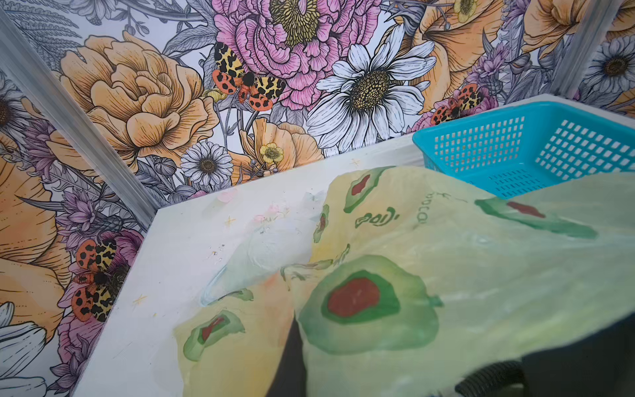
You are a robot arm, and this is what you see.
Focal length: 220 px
The depth at the spot at pixel column 438, row 153 is 42.7 centimetres.
In the real scene, the spot at pixel column 394, row 113 and the spot at pixel column 121, row 191 are separated by 70.9 centimetres, point to point.
Of the spot at pixel column 117, row 229 and the spot at pixel column 389, row 130, the one nearer the lens is the spot at pixel column 117, row 229.
The estimated depth of the spot at pixel column 121, row 191 from the camera is 53.6 centimetres.
The spot at pixel column 158, row 358 sits 31.8 centimetres from the camera.
In this photo, of the spot at pixel column 394, row 113 and the spot at pixel column 155, row 234, the one closer to the camera is the spot at pixel column 155, row 234.
